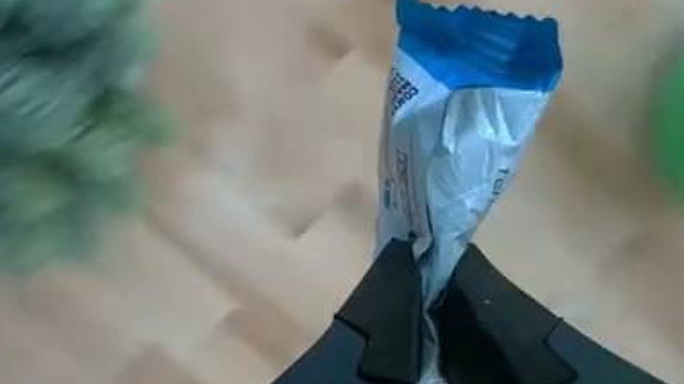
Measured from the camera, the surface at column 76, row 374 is 30.4 cm away.
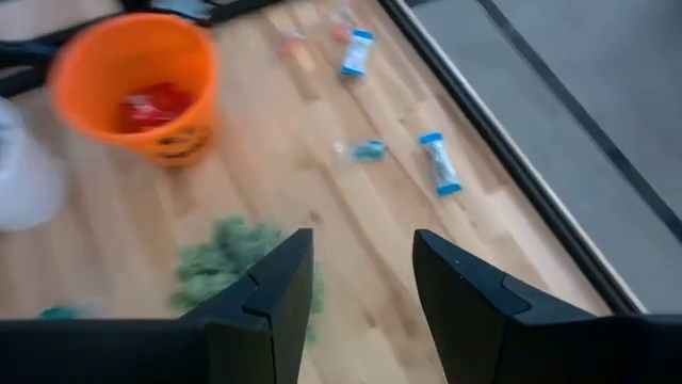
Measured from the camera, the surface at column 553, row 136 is 152.5 cm away.
